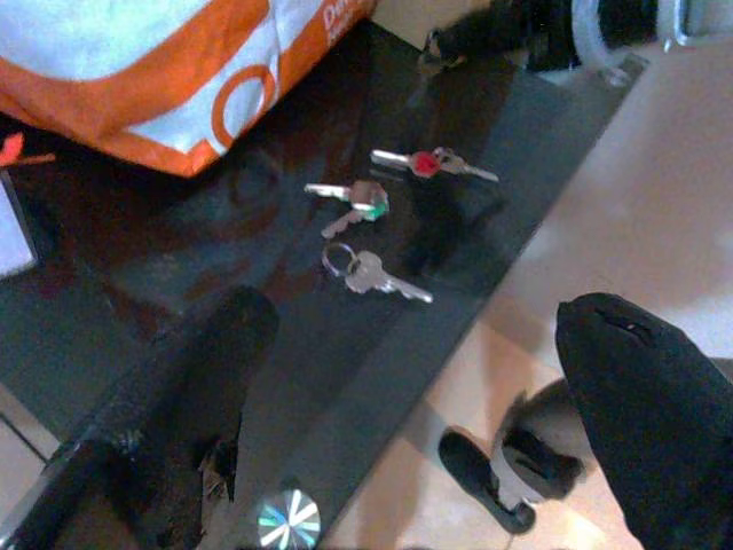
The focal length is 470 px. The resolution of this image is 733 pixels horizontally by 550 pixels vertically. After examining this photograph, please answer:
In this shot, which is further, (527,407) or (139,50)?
(527,407)

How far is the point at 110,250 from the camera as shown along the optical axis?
0.916 feet

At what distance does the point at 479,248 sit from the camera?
1.026 ft

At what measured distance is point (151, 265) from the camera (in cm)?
27.8

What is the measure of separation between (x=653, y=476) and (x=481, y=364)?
0.80m

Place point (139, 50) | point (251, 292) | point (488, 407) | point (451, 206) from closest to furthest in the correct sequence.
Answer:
point (251, 292) < point (139, 50) < point (451, 206) < point (488, 407)

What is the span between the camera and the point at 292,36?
1.004 ft

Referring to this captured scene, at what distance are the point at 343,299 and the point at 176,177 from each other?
14.5cm

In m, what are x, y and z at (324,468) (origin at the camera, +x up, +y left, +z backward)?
(-0.097, 0.023, -0.235)

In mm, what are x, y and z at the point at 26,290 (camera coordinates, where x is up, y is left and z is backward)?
(-8, 194, -260)

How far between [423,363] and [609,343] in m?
0.19

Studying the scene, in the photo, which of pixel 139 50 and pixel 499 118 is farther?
pixel 499 118

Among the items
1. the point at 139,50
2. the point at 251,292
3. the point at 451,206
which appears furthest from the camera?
the point at 451,206

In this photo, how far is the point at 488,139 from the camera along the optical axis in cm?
36.8

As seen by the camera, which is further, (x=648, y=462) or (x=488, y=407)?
(x=488, y=407)

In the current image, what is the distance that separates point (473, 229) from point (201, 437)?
27.4cm

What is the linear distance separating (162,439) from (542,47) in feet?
0.89

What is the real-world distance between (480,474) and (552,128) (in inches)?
22.71

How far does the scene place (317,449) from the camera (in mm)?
239

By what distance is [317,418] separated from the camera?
0.25 metres

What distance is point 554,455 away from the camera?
18.44 inches

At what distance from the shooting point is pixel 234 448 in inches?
3.34

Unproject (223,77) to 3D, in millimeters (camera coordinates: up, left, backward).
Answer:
(119, 87, -276)
